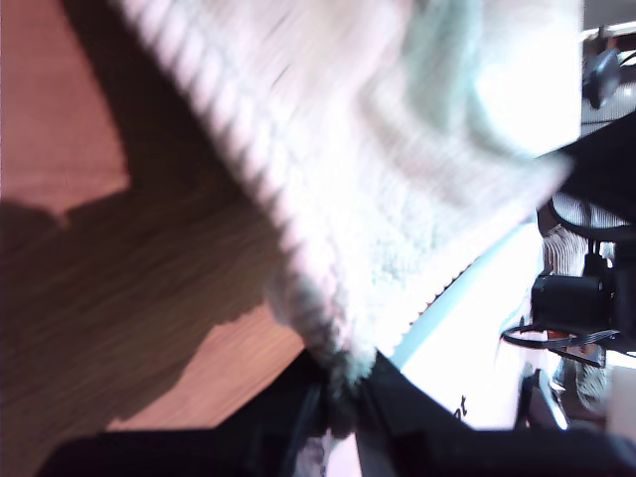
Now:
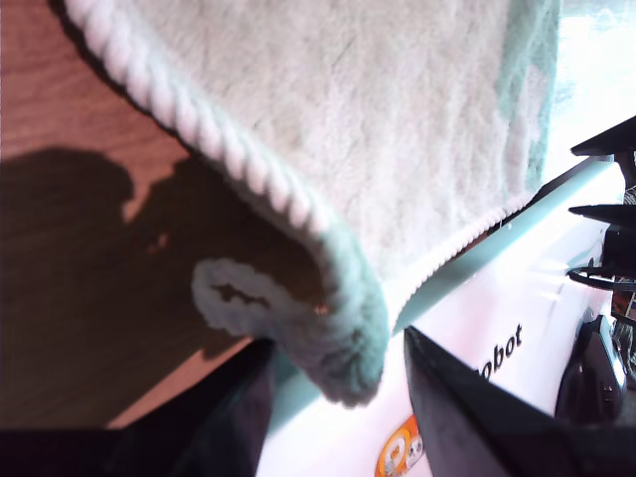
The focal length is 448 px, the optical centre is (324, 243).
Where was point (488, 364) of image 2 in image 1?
hidden
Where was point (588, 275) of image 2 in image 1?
[522, 334]
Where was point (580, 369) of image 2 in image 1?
[527, 424]
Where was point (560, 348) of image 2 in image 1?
[506, 407]
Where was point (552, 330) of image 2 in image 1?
[495, 392]
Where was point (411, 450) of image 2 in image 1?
out of view
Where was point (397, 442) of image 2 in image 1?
out of view
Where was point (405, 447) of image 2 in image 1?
out of view
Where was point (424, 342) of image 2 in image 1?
on the gripper
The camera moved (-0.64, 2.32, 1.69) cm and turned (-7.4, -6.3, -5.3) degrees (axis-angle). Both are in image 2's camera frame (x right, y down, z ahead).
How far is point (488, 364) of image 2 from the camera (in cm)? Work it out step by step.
Same point in image 1: hidden, so can't triangulate
Depth by eye ~ 29.9 cm
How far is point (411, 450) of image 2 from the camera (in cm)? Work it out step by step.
Same point in image 1: out of view, so can't triangulate
Depth by eye ~ 24.6 cm
